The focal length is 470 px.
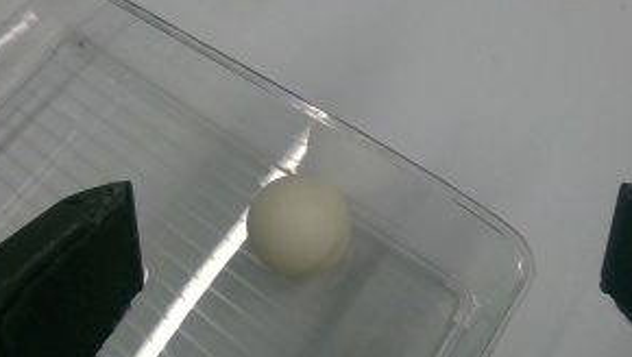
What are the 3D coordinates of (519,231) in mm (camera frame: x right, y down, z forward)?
(87, 23, 200)

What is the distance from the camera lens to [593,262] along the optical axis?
0.631 feet

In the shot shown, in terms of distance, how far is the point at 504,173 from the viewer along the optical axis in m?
0.210

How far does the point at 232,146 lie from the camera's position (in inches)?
9.05

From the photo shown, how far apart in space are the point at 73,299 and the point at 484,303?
0.165 m

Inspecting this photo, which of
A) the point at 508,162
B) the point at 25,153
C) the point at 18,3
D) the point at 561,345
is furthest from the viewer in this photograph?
the point at 18,3

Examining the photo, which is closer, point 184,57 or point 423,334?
point 423,334

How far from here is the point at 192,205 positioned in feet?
0.726

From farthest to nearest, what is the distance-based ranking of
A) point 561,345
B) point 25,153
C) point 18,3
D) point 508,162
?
point 18,3
point 25,153
point 508,162
point 561,345

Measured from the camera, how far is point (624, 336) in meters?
0.182

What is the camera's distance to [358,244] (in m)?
0.206

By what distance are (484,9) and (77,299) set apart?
237 millimetres

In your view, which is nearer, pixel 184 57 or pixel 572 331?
pixel 572 331

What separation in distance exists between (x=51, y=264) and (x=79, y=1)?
0.871 ft

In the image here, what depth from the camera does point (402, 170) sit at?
216 mm

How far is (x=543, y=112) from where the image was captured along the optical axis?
218 millimetres

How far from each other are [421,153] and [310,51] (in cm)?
8.0

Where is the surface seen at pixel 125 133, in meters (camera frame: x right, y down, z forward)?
(-0.096, -0.023, 0.239)

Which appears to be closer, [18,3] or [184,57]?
[184,57]

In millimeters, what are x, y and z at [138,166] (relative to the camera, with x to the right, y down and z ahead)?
(-86, -6, 232)

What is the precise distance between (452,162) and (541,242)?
2.00 inches

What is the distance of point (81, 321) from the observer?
0.070 metres
